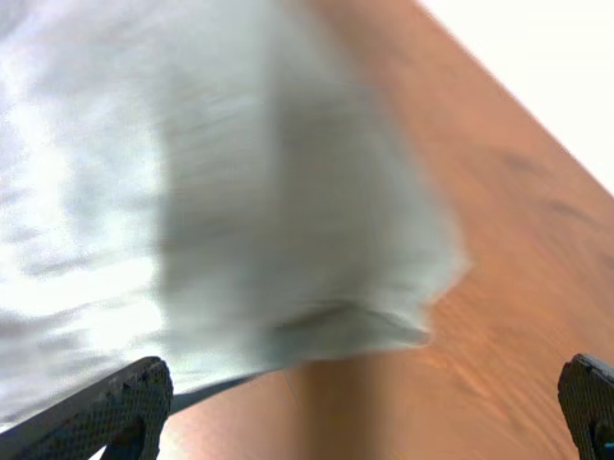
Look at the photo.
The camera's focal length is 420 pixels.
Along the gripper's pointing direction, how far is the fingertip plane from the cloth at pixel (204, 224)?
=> ~24.5 cm.
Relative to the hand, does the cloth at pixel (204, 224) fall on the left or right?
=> Left.
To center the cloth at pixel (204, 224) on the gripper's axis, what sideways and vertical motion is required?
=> Left: 13.7 cm / down: 7.6 cm.
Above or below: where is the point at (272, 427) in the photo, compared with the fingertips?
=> Below.
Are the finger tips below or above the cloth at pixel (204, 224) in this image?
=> Below.
